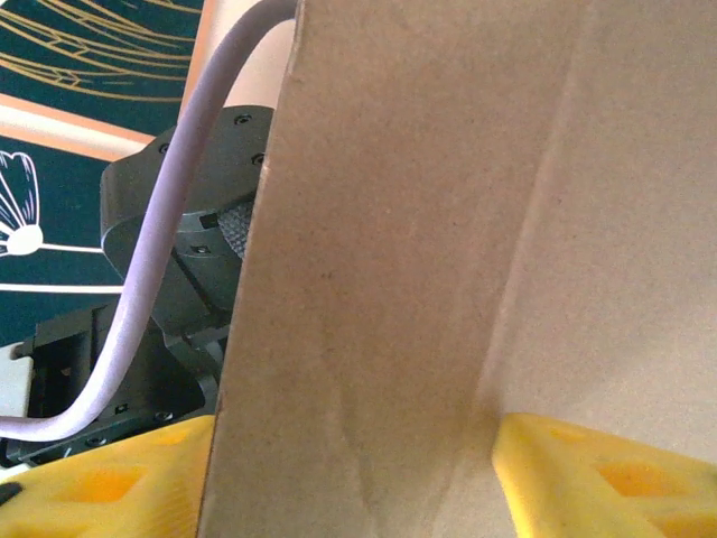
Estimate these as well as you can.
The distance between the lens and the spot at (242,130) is 0.144 m.
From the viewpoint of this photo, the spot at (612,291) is 0.094 m away.
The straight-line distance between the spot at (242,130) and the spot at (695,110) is 0.120 m.
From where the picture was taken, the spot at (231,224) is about 0.123 m away.
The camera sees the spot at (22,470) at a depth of 0.158 m.
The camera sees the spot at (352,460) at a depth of 0.080 m.
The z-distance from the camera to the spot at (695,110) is 0.091 m.
